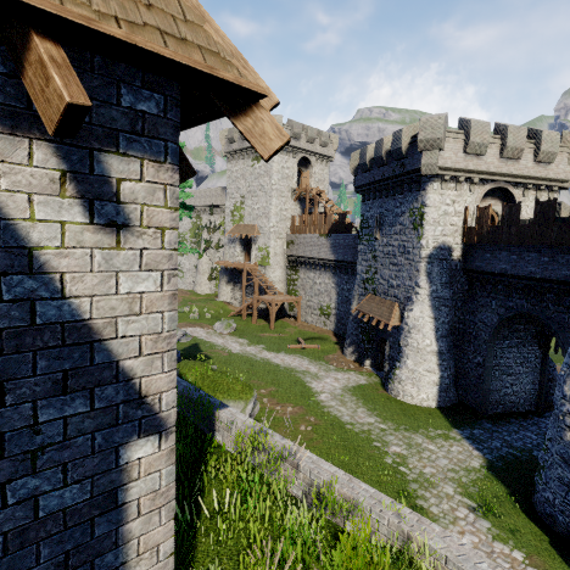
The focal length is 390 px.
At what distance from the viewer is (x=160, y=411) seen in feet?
11.9

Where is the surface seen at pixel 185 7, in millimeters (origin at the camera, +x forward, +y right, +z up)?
(3187, -820, 2293)

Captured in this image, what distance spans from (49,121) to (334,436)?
19.2 meters

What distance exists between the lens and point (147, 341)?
345 cm

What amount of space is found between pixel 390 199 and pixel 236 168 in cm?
2811

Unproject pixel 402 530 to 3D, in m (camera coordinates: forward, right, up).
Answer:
(6.72, 2.01, -4.18)

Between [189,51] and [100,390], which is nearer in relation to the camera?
[189,51]

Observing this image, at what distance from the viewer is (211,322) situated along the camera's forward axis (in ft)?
144

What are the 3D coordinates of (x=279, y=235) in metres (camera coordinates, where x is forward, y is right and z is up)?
(46.84, -0.65, 5.99)

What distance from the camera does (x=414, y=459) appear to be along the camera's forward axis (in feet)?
58.5

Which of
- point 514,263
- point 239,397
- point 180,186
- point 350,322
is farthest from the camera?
point 350,322

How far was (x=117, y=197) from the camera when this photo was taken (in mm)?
3129

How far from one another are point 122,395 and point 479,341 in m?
24.1

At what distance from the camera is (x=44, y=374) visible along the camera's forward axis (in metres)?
2.93

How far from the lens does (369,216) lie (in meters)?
30.7

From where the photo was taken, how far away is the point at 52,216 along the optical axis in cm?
284

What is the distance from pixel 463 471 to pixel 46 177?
63.3 ft

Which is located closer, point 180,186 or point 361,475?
point 180,186

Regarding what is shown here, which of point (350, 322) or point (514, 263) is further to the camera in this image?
point (350, 322)

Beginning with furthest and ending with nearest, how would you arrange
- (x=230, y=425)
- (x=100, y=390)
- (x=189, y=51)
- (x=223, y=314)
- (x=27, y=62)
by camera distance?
(x=223, y=314)
(x=230, y=425)
(x=100, y=390)
(x=189, y=51)
(x=27, y=62)

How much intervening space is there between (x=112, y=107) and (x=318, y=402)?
74.1 feet

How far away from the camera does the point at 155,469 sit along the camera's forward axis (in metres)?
3.65

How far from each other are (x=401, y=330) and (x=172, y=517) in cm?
2318
